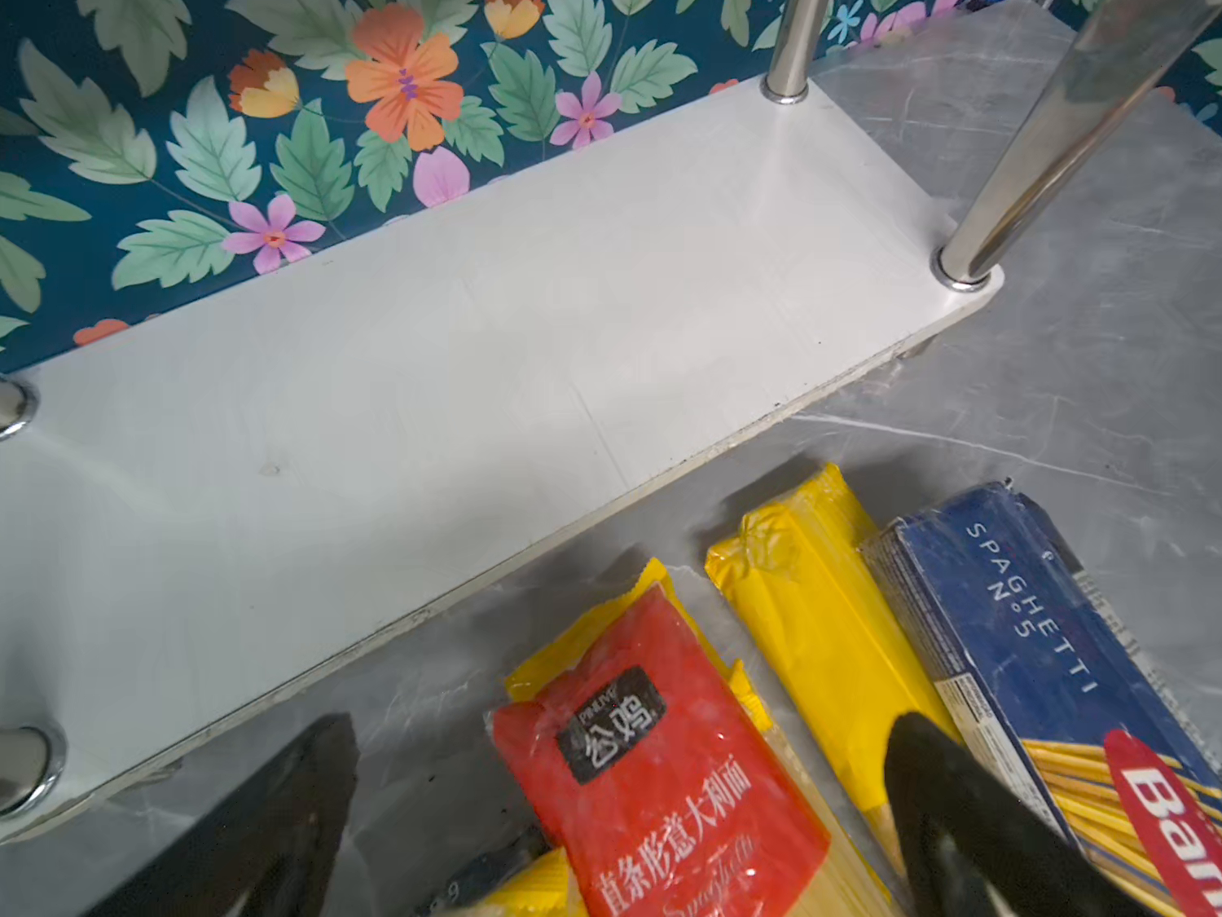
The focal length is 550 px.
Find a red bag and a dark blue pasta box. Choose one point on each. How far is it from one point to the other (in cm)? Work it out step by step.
Red bag: at (660, 789), depth ~ 18.5 cm
Dark blue pasta box: at (1073, 725), depth ~ 20.1 cm
Gap in the image plane ~ 15.4 cm
Depth gap = 20.1 - 18.5 = 1.6 cm
Total distance = sqrt(gap in the image plane**2 + depth gap**2) = sqrt(15.4**2 + 1.6**2) = 15.5 cm
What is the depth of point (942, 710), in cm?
23.4
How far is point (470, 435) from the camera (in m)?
0.257
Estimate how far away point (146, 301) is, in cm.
38.1
